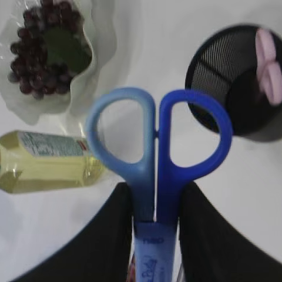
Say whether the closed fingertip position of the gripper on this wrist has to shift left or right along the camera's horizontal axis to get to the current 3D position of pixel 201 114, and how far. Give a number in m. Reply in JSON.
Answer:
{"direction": "right", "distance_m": 0.045}

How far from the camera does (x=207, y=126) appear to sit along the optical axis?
23.1 centimetres

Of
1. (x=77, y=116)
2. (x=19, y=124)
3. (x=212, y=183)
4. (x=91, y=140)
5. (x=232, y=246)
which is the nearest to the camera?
(x=232, y=246)

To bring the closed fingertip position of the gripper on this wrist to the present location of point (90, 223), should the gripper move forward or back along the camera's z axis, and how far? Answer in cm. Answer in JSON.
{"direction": "back", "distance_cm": 3.4}

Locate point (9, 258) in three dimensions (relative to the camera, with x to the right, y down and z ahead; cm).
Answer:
(-23.4, 21.0, 54.4)

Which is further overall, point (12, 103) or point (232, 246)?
point (12, 103)

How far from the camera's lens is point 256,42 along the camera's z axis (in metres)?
0.198

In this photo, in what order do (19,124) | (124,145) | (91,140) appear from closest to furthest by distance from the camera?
(91,140), (124,145), (19,124)

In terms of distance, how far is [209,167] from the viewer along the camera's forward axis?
109 millimetres

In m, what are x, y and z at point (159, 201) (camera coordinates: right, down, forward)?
(0.007, 0.024, 0.114)

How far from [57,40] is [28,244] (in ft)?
1.121

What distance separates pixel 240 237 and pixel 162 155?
0.041 meters

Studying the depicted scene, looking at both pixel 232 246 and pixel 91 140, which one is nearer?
pixel 232 246

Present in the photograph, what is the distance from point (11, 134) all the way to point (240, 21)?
11.30 inches

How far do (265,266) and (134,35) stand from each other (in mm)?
387

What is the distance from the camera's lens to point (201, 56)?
23.3 cm

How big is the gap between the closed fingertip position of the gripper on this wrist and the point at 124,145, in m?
0.284

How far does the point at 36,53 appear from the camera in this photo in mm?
446

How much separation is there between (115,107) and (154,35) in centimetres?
11.4

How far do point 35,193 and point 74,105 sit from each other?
16.9cm

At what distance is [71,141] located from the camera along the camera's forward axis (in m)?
0.390

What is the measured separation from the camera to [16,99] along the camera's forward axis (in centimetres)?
47.7

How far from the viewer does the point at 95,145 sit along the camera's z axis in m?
0.113

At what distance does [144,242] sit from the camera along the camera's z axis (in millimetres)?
121

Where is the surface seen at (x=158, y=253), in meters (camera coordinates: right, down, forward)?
(0.007, 0.047, 0.123)

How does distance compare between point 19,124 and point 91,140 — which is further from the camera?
point 19,124

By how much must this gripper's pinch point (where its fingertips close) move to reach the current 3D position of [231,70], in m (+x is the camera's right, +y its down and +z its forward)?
(0.083, -0.090, 0.157)
